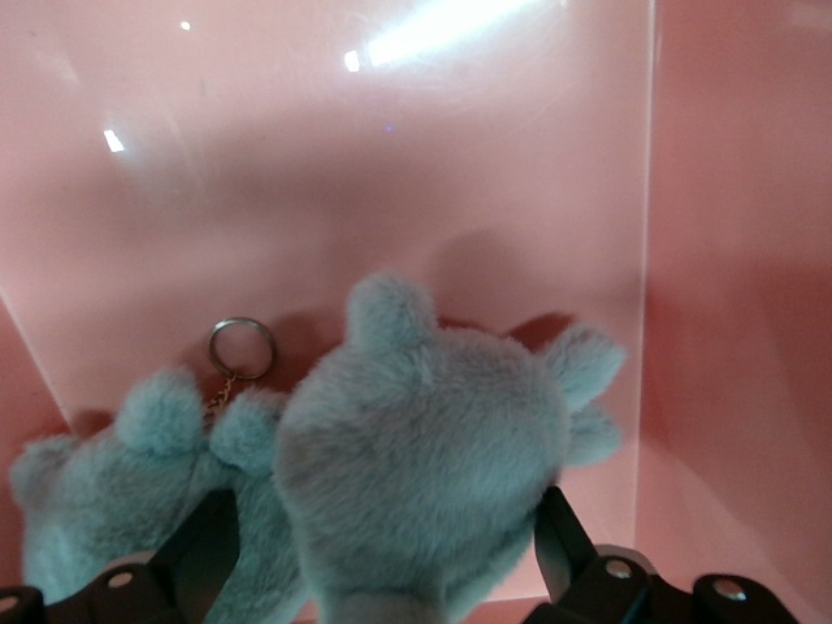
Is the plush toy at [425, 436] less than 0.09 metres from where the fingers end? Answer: Yes
